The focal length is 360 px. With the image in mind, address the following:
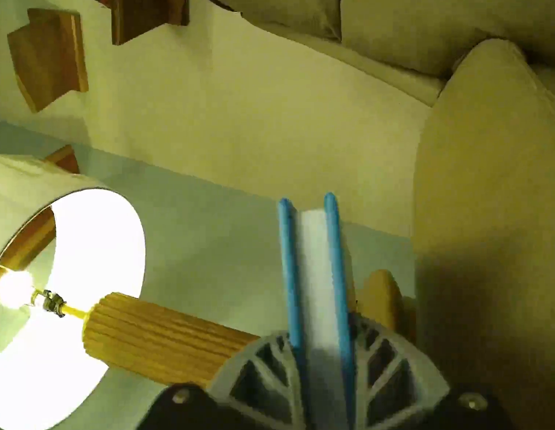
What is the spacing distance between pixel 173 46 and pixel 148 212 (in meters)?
0.574

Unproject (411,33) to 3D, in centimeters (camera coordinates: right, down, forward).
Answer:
(15.5, -21.7, 39.6)

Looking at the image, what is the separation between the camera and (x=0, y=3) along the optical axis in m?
1.229

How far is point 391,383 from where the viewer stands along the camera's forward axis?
85 mm

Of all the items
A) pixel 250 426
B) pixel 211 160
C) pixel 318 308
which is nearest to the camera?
pixel 250 426

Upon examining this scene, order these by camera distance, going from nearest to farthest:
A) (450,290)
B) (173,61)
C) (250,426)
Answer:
(250,426) → (450,290) → (173,61)

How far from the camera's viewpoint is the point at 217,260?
3.909ft

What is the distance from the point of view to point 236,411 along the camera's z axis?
0.076 meters

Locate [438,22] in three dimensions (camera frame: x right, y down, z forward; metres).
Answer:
(0.172, -0.214, 0.360)

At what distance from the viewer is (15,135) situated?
5.243 feet

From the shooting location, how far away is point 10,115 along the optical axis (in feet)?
5.331

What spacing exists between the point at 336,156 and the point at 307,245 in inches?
44.07

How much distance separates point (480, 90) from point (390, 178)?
94.6cm

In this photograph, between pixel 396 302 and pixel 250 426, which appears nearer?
pixel 250 426

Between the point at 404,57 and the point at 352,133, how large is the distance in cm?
69.2

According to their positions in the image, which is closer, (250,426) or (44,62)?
(250,426)

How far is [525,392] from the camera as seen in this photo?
0.108 m

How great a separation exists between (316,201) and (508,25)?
3.487ft

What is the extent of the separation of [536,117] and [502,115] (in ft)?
0.105

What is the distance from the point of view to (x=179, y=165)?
146.9 cm

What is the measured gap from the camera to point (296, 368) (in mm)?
94

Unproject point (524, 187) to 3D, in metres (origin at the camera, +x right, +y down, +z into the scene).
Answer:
(0.118, -0.014, 0.153)

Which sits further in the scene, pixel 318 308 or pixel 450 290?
pixel 450 290
